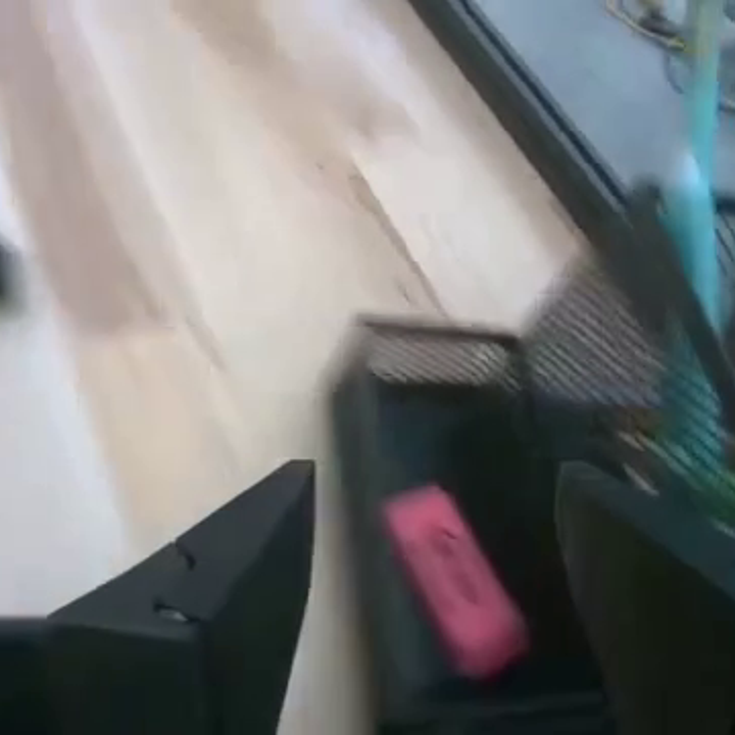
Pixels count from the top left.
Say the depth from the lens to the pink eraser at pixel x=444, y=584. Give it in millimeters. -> 183
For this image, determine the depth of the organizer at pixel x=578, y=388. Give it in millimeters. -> 187
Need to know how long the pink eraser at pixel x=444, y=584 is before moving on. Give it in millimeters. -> 55
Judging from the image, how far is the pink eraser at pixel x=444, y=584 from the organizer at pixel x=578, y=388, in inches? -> 2.6
